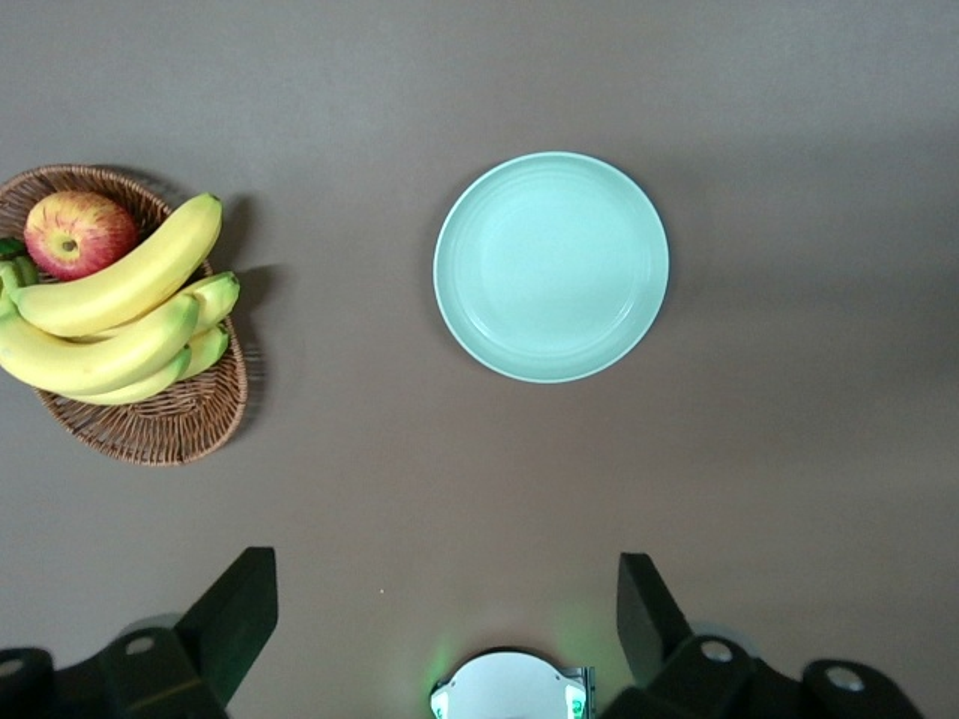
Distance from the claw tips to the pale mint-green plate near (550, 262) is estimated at 38.7 cm.
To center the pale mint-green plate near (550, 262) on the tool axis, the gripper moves 6.8 cm to the right and 12.2 cm up.
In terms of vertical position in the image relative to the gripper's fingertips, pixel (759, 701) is further down.
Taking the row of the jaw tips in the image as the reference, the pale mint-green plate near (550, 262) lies above it.
